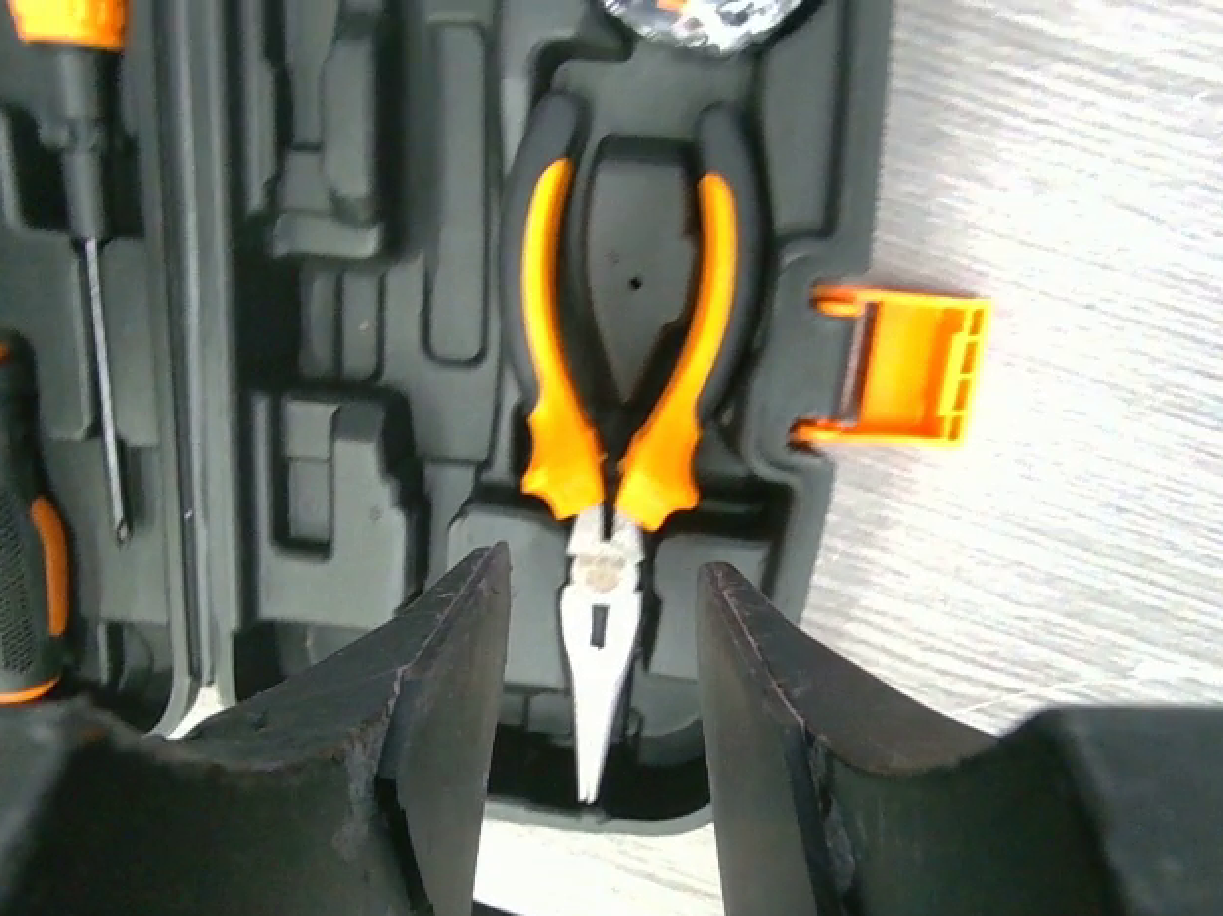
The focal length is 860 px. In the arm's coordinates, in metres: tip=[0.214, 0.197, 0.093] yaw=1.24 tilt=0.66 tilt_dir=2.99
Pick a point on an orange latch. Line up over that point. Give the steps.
Orange latch: at (911, 376)
Where the gripper would land: (632, 499)
Error right in the picture ≈ 0.066 m
Error up in the picture ≈ 0.026 m
Picture right, in the arm's axes = (cos(yaw), sin(yaw)) = (cos(1.24), sin(1.24)) = (0.325, 0.946)
Picture up, in the arm's axes = (-sin(yaw), cos(yaw)) = (-0.946, 0.325)
Move = error right × picture right + error up × picture up = 0.066 × (0.325, 0.946) + 0.026 × (-0.946, 0.325) = (-0.003, 0.071) m
Target = tip + move = (0.214, 0.197) + (-0.003, 0.071) = (0.211, 0.268) m
Distance to move = √((-0.003)² + 0.071²) = 0.071 m
Already lined up (within 0.02 m)? 0.071 ≥ 0.02, so no
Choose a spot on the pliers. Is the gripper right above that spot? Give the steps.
Pliers: at (566, 473)
Where the gripper would land: (632, 499)
Error right in the picture ≈ -0.016 m
Error up in the picture ≈ 0.005 m
Picture right, in the arm's axes = (cos(yaw), sin(yaw)) = (cos(1.24), sin(1.24)) = (0.325, 0.946)
Picture up, in the arm's axes = (-sin(yaw), cos(yaw)) = (-0.946, 0.325)
Move = error right × picture right + error up × picture up = -0.016 × (0.325, 0.946) + 0.005 × (-0.946, 0.325) = (-0.010, -0.014) m
Target = tip + move = (0.214, 0.197) + (-0.010, -0.014) = (0.204, 0.183) m
Distance to move = √((-0.010)² + (-0.014)²) = 0.017 m
Lined up (within 0.02 m)? 0.017 < 0.02, so yes
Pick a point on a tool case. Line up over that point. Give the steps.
Tool case: at (323, 117)
Where the gripper would land: (632, 499)
Error right in the picture ≈ -0.072 m
Error up in the picture ≈ 0.085 m
Picture right, in the arm's axes = (cos(yaw), sin(yaw)) = (cos(1.24), sin(1.24)) = (0.325, 0.946)
Picture up, in the arm's axes = (-sin(yaw), cos(yaw)) = (-0.946, 0.325)
Move = error right × picture right + error up × picture up = -0.072 × (0.325, 0.946) + 0.085 × (-0.946, 0.325) = (-0.104, -0.040) m
Target = tip + move = (0.214, 0.197) + (-0.104, -0.040) = (0.110, 0.157) m
Distance to move = √((-0.104)² + (-0.040)²) = 0.111 m
Already lined up (within 0.02 m)? 0.111 ≥ 0.02, so no
